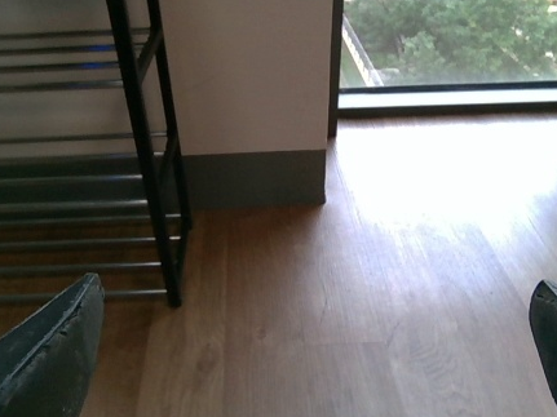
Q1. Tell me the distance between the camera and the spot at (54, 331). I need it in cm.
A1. approx. 8.1cm

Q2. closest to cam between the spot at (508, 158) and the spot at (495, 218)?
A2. the spot at (495, 218)

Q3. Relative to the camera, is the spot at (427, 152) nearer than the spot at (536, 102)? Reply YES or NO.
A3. YES

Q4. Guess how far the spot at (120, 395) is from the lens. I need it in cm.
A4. approx. 65.9cm

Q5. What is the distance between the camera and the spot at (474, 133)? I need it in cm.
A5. approx. 119.9cm

